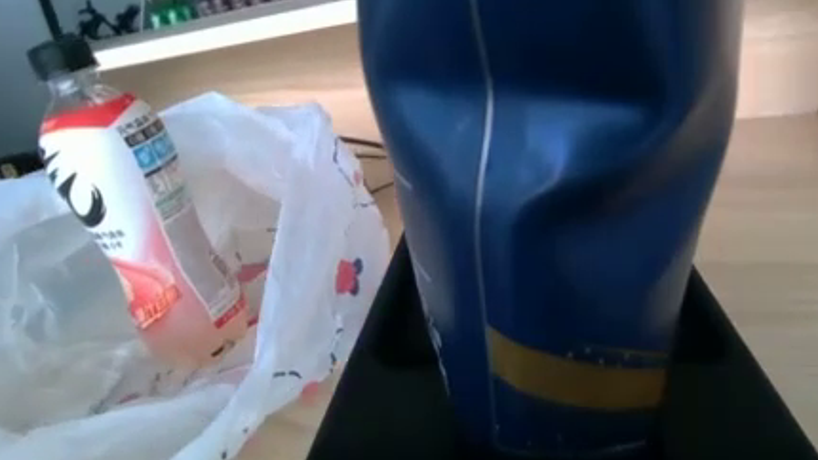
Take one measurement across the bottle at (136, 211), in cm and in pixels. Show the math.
Real span ≈ 20.4 cm
Endpoints: (52, 43), (210, 359)
Apparent span = √((210 - 52)² + (359 - 43)²) = 353 px
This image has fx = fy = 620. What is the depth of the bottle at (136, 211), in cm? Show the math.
Depth = focal length · real span / apparent span = 620 · 20.4 / 353 = 35.8 cm
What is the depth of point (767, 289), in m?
0.35
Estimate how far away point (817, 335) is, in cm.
31.1
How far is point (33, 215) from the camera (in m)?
0.38
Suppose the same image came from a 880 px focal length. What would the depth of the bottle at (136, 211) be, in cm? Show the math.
Depth = focal length · real span / apparent span = 880 · 20.4 / 353 = 50.9 cm
